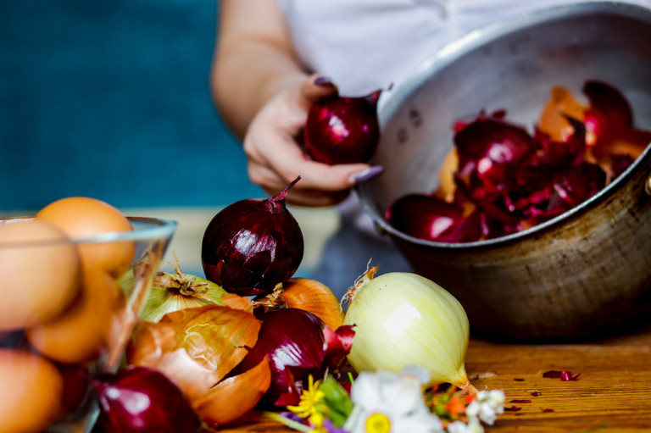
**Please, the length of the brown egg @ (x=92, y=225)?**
Approximately 52 millimetres

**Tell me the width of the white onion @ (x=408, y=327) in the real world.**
Approximately 60 millimetres

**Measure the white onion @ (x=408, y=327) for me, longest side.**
Approximately 95 millimetres

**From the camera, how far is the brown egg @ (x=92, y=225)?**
Approximately 506 millimetres

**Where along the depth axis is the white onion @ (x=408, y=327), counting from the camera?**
Approximately 561 millimetres

